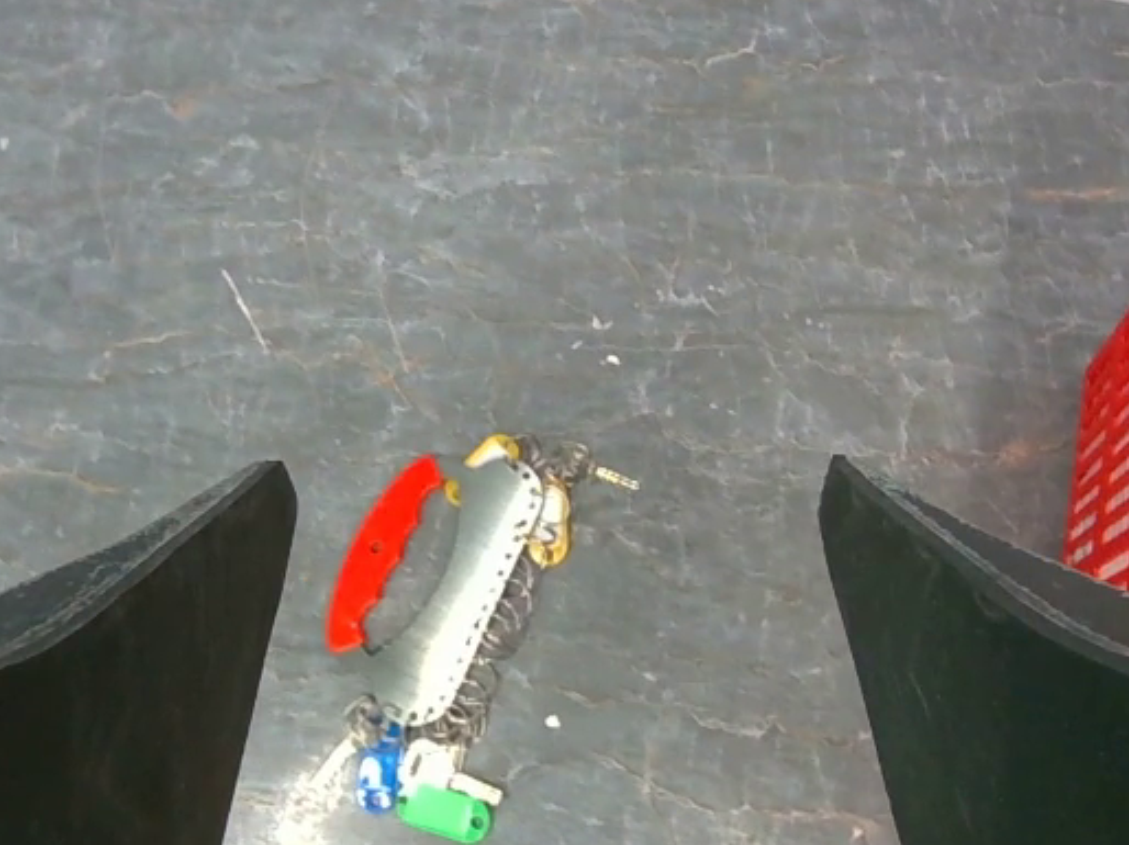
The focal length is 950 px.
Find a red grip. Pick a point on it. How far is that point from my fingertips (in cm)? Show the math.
Where the fingertips would meet: at (554, 485), depth: about 14.9 cm
Red grip: at (387, 530), depth: about 52.7 cm
Forward = object depth - fingertip depth = 52.7 - 14.9 = 37.8 cm
Right of the fingertips: about -9.8 cm
Down from the fingertips: about 7.0 cm
Distance = sqrt(forward^2 + right^2 + down^2) = sqrt(37.8^2 + (-9.8)^2 + 7.0^2) = 39.7 cm
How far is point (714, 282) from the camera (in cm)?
57.3
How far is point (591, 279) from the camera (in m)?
0.578
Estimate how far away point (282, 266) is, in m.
0.597
